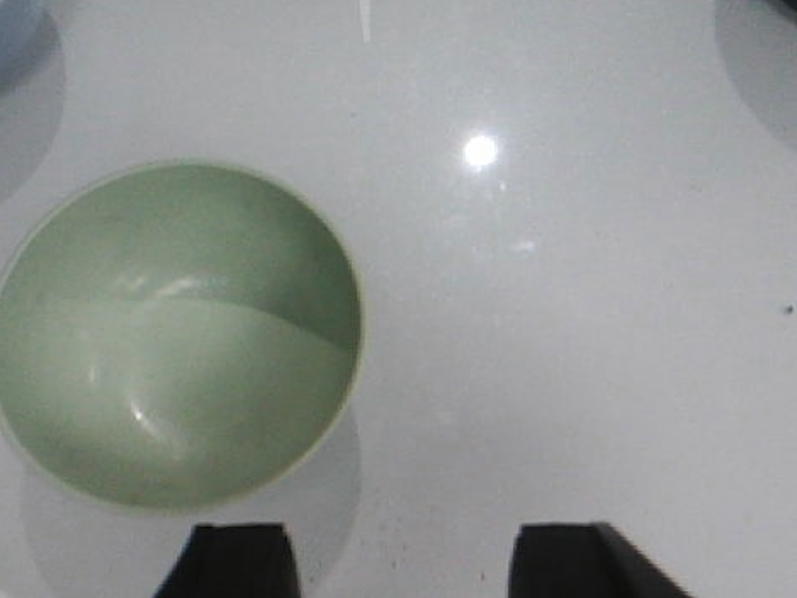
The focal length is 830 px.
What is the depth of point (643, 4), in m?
0.397
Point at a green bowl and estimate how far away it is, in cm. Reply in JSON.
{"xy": [175, 327], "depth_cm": 34.4}
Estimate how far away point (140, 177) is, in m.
0.308
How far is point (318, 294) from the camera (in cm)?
32.3
